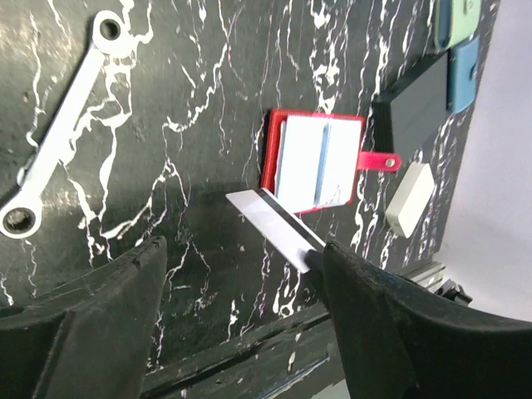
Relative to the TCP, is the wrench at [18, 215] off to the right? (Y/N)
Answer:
N.
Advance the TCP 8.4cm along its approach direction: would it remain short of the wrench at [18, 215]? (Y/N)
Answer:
N.
